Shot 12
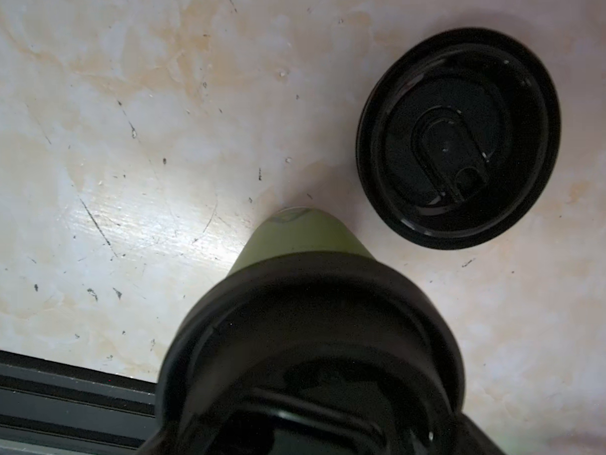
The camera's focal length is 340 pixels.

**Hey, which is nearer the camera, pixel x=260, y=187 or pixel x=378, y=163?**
That's pixel x=378, y=163.

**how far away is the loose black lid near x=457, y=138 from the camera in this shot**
It's roughly 16.7cm from the lens.

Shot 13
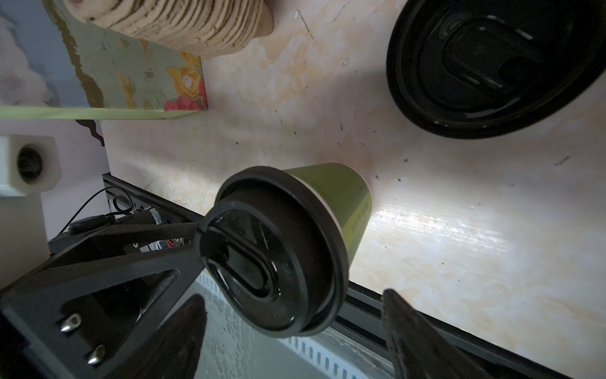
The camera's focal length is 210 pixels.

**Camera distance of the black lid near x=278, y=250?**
I'd say 9.4cm.

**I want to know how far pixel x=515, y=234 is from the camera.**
It's 14.3cm away.

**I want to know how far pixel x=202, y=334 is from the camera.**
The camera is 9.3cm from pixel x=202, y=334.

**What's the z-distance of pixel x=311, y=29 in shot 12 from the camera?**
Pixel x=311, y=29 in shot 12 sits about 17.0cm away.

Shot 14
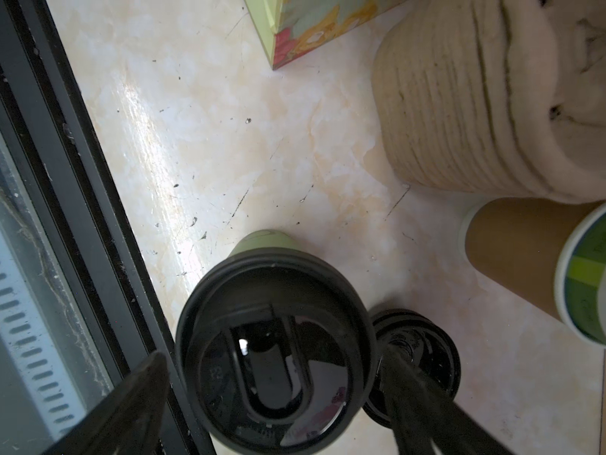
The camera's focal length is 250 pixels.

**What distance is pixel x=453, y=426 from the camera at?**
I'd say 6.6cm.

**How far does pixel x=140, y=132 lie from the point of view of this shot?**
It's 18.8cm away.

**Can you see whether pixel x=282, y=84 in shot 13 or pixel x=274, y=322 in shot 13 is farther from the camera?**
Farther: pixel x=282, y=84 in shot 13

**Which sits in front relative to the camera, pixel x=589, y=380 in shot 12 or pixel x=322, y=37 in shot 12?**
Should be pixel x=322, y=37 in shot 12.

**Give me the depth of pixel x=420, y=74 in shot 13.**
About 13.9cm.

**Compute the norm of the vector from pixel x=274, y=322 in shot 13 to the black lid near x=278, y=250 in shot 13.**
About 4.2cm apart.

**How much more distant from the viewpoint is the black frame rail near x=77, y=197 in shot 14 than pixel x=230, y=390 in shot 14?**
Something like 8.4cm.

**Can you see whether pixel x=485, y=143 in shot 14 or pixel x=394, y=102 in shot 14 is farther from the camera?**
Pixel x=394, y=102 in shot 14, by depth.

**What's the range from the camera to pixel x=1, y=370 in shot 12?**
Depth: 21.6cm.

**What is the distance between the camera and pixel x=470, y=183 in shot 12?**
17.1cm or so.

